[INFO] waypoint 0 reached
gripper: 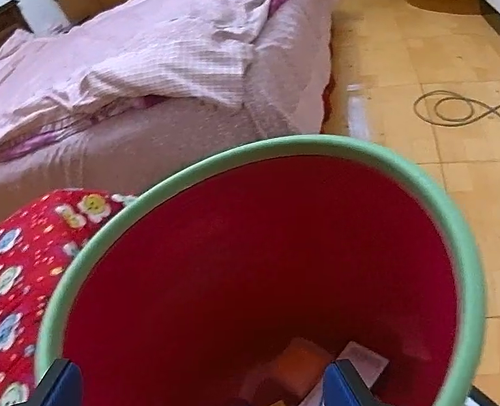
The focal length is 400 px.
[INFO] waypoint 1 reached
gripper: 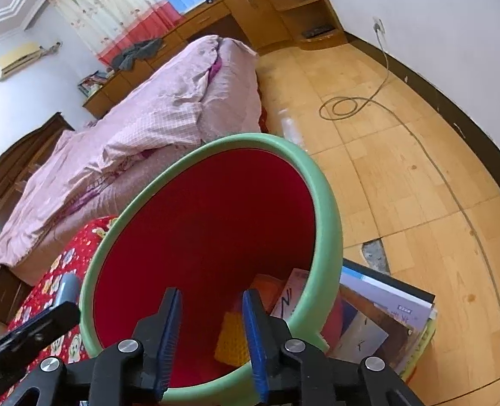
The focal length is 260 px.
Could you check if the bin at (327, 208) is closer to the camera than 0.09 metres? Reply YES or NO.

NO

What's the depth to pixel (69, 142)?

2.17 metres

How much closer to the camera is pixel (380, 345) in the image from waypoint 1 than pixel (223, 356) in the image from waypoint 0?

0.08 metres

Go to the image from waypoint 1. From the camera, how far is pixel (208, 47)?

1.47 metres

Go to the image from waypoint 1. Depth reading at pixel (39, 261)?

1.16 metres

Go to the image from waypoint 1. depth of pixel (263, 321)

0.09 metres

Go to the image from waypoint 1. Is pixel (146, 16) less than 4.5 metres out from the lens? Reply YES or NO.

YES

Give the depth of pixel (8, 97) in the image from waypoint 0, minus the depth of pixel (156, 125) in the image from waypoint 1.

0.67 metres

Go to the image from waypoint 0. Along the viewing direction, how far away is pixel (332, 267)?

0.32 metres

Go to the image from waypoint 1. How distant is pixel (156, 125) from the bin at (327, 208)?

0.67 metres

